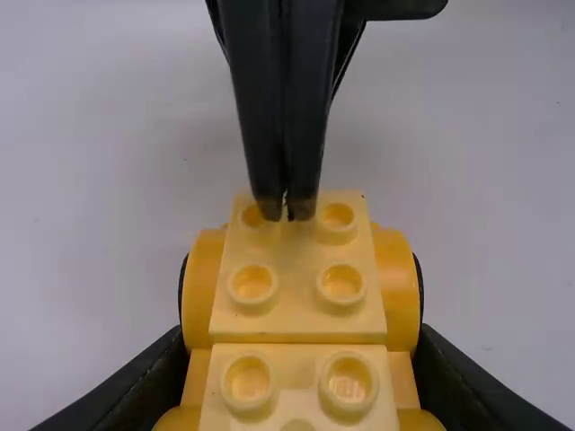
Depth estimate for the surface at column 257, row 263, please. Give it in cm. Just the number. 6.9
What depth does the camera see the surface at column 243, row 109 at, in cm? Just the number. 5.4
Say how far the surface at column 243, row 109 is from the surface at column 537, row 200. Give it in cm. Just the number. 13.7
Let me check the distance from the surface at column 465, row 81 to the surface at column 225, row 131. Give it in cm. Just the number. 14.1
Camera distance of the surface at column 225, row 131, in cm? Just the number. 17.3
